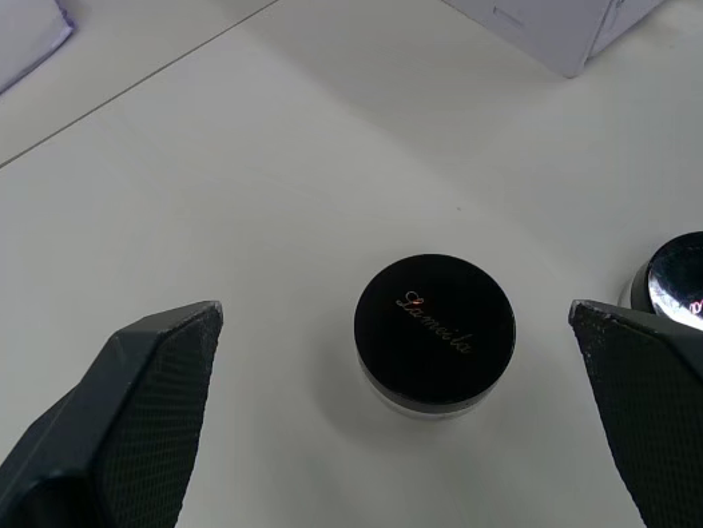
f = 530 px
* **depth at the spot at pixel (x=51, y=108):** 0.28 meters
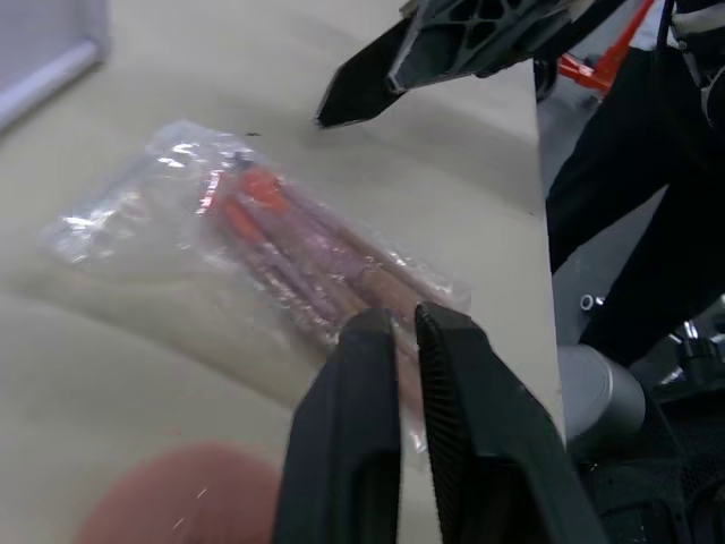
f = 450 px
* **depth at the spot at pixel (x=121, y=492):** 0.11 meters
